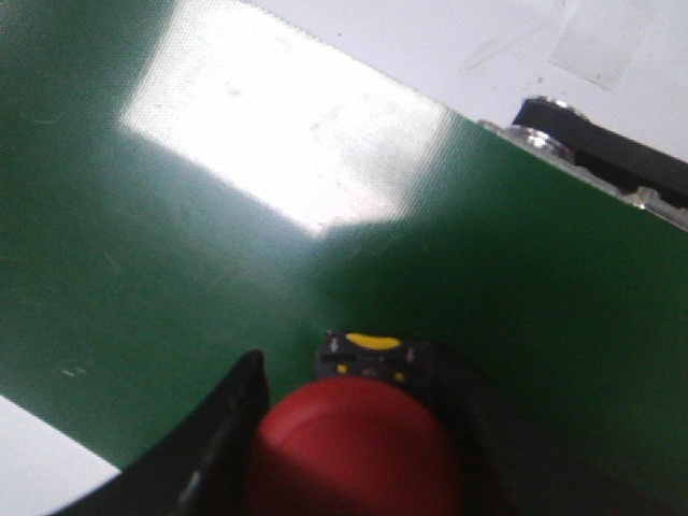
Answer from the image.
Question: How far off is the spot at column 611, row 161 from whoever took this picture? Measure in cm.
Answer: The camera sees the spot at column 611, row 161 at a depth of 17.8 cm.

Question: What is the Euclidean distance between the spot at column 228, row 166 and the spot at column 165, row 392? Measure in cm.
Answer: Between the spot at column 228, row 166 and the spot at column 165, row 392, the distance is 7.4 cm.

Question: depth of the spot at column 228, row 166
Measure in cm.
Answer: Measured from the camera, the spot at column 228, row 166 is 16.7 cm away.

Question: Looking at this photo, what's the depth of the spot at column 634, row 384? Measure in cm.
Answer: From where the picture was taken, the spot at column 634, row 384 is about 15.8 cm away.

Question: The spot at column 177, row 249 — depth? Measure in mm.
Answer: From the lens, the spot at column 177, row 249 is about 168 mm away.

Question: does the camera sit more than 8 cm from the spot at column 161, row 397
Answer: yep

